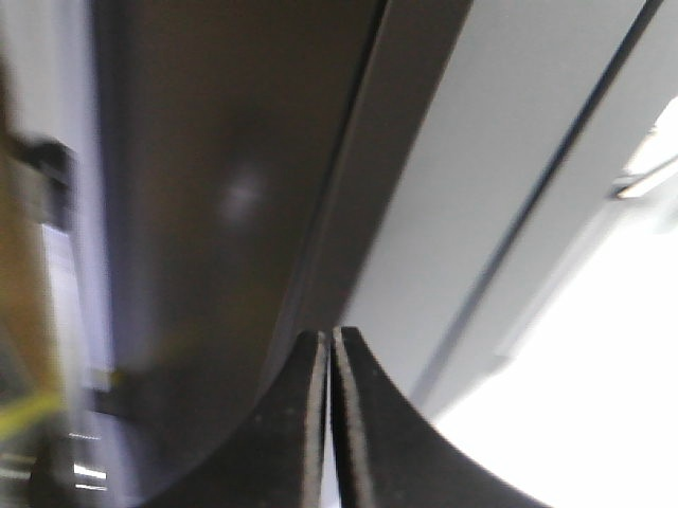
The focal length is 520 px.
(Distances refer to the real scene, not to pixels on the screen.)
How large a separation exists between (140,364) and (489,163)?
89.8 cm

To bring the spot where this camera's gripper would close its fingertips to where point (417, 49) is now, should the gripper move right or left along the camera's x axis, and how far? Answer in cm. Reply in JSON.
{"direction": "right", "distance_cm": 6.9}

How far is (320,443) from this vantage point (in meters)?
0.078

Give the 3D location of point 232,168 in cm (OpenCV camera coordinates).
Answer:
(-12.2, -8.2, 67.5)

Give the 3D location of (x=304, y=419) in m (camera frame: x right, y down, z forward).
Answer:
(-0.003, 0.028, 0.079)

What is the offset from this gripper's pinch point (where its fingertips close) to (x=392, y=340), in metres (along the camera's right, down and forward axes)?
(0.095, 0.127, 0.633)

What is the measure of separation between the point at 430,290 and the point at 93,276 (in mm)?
716

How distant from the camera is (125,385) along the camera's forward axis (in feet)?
4.224

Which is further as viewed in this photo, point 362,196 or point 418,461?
point 362,196

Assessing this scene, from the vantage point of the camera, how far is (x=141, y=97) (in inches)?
31.95

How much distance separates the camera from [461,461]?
68mm

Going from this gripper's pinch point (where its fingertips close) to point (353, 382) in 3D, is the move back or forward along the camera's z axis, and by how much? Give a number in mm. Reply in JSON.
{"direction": "back", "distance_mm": 30}

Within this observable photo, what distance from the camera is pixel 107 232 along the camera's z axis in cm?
96.6

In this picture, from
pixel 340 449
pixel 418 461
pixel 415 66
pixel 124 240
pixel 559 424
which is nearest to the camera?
pixel 418 461

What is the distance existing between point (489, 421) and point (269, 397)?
154.4 cm

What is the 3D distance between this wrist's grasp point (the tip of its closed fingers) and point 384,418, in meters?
0.042

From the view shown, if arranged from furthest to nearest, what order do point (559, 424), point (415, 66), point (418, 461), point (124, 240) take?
point (559, 424)
point (124, 240)
point (415, 66)
point (418, 461)

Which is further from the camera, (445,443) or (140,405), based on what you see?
(140,405)

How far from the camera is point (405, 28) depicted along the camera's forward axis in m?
0.413

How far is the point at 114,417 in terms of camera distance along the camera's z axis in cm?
129.6

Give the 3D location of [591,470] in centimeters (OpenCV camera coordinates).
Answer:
(67.3, 60.7, 133.4)

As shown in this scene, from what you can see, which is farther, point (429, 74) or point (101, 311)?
point (101, 311)

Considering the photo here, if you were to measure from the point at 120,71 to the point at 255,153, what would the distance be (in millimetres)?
351

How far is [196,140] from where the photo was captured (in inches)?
28.63

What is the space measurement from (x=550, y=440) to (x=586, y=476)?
11.2 centimetres

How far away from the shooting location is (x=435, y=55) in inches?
15.63

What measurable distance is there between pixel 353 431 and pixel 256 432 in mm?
14
